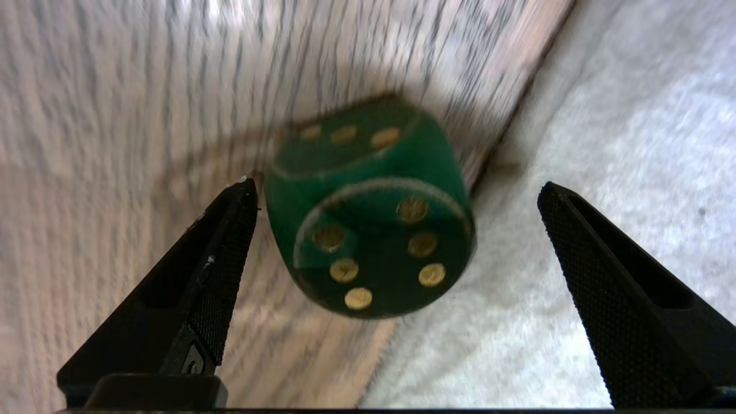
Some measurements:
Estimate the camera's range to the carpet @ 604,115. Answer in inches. Around 5.5 in
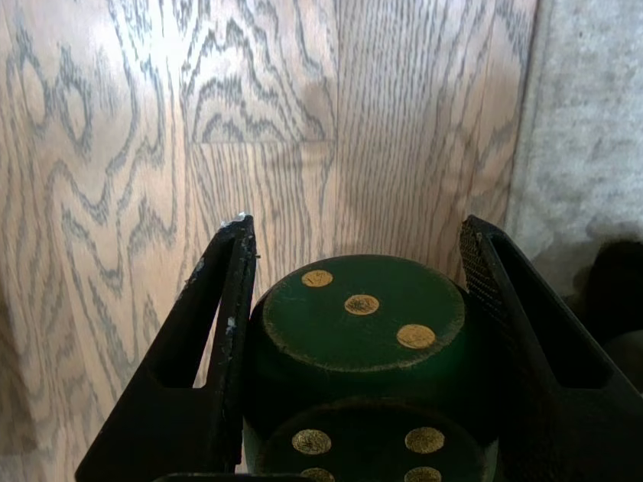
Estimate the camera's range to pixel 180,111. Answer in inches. Around 16.7 in
